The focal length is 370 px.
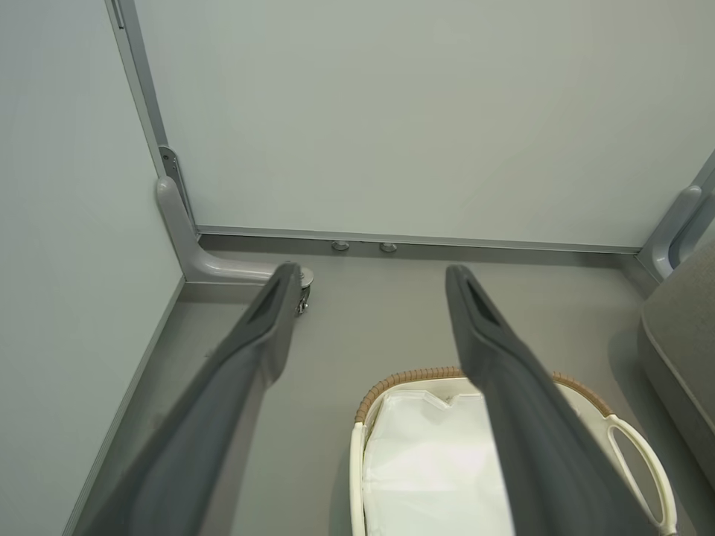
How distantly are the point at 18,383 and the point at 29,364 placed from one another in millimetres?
16

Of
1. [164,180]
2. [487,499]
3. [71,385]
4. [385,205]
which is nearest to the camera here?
[71,385]

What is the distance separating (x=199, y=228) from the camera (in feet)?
2.27

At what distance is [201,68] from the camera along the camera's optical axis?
49.8cm

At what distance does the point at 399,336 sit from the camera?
637 millimetres

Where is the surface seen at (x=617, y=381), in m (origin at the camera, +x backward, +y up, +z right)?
(-0.599, -0.191, 0.439)

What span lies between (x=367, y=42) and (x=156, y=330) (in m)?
0.50

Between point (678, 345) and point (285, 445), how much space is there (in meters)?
0.55

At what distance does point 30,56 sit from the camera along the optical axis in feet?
0.86

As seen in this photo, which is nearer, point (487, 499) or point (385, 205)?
point (487, 499)

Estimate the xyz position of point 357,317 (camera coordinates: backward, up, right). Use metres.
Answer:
(-0.661, -0.088, 0.002)

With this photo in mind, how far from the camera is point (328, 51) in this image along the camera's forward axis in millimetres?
489

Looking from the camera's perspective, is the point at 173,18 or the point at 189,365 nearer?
the point at 173,18

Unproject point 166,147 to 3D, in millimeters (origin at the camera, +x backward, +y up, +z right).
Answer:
(-575, 195, -305)

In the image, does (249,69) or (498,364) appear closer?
(498,364)

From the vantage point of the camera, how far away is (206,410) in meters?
0.06

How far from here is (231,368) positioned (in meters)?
0.07

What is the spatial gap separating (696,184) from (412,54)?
604 mm

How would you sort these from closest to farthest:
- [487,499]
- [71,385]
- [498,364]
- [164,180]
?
[498,364] < [71,385] < [487,499] < [164,180]

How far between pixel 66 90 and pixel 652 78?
0.75 m

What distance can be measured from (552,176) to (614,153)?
108mm

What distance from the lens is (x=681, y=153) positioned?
1.998 ft

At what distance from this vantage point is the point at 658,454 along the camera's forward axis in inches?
20.22
